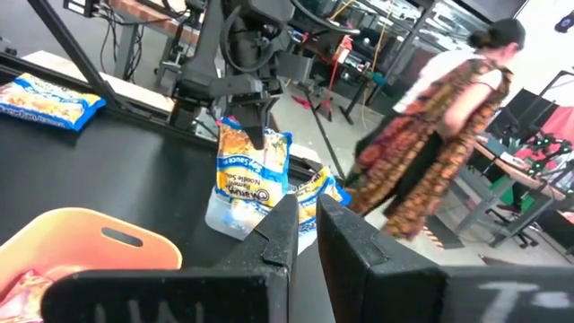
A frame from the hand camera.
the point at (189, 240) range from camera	43.4 cm.
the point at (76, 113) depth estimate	50.6 cm.
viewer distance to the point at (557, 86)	319.1 cm.
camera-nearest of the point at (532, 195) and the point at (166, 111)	The point at (166, 111).
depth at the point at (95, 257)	32.3 cm.
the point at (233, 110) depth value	40.2 cm.
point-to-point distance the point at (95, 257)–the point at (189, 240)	13.1 cm.
